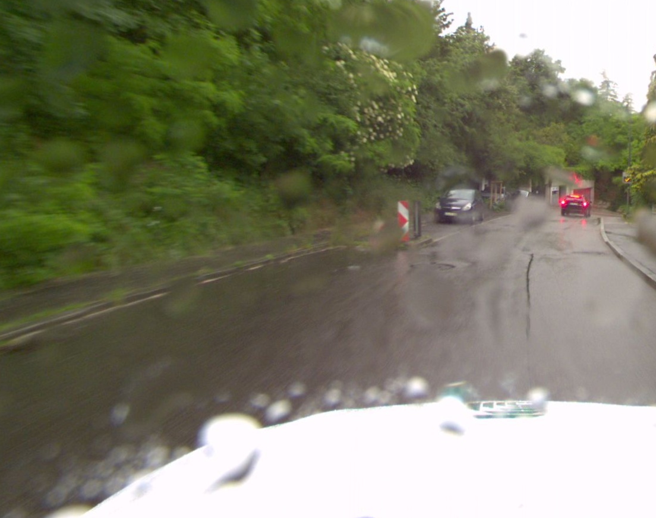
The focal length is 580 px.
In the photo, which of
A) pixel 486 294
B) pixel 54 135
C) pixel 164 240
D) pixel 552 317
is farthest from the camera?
pixel 54 135

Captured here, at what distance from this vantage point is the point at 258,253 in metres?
12.5

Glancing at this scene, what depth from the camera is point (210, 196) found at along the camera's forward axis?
13036 mm

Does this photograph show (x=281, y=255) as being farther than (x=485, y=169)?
No

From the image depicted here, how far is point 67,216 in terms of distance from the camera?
28.4ft

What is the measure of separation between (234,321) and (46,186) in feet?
15.7

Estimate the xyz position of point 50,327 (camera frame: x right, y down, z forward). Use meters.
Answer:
(-2.71, 0.64, 7.22)

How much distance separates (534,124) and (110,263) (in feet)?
220

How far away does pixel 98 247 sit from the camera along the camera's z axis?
1031 cm

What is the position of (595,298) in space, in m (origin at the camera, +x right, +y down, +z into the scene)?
(3.73, 0.60, 7.54)

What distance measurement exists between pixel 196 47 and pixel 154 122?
5.95 ft

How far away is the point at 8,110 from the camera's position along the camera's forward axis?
11826 mm

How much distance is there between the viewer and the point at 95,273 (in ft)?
32.4

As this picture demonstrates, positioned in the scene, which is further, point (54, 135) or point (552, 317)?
point (54, 135)

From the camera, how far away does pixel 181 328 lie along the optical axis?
1197 centimetres

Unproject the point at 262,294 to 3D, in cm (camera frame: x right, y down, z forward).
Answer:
(-137, 79, 1542)

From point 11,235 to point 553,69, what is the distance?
71.6 metres

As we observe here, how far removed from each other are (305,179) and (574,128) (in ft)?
191

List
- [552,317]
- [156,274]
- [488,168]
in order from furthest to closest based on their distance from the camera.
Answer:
[488,168] > [156,274] > [552,317]

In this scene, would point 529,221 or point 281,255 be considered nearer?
point 281,255

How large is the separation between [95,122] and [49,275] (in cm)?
550

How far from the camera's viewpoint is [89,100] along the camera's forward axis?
45.5ft

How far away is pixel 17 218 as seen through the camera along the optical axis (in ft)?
29.5
